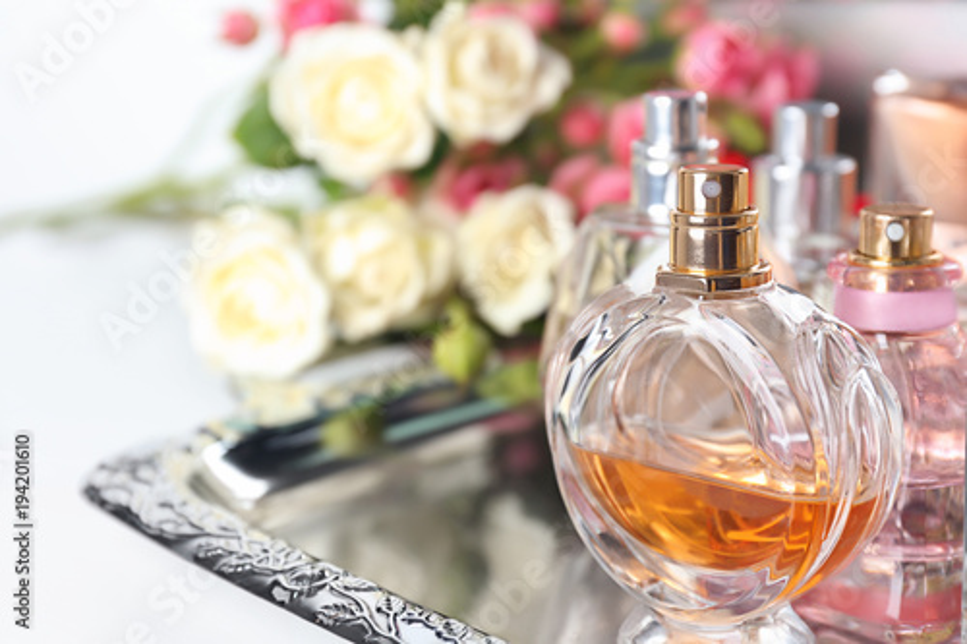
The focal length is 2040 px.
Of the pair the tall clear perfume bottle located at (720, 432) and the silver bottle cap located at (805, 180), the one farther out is the silver bottle cap.
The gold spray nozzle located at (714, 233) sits three hundred seventy-five millimetres from the camera.
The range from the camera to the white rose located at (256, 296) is five hundred sixty-five millimetres.
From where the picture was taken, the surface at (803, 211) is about four hundred eighty-two millimetres away.
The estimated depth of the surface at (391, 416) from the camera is five hundred thirty-four millimetres.
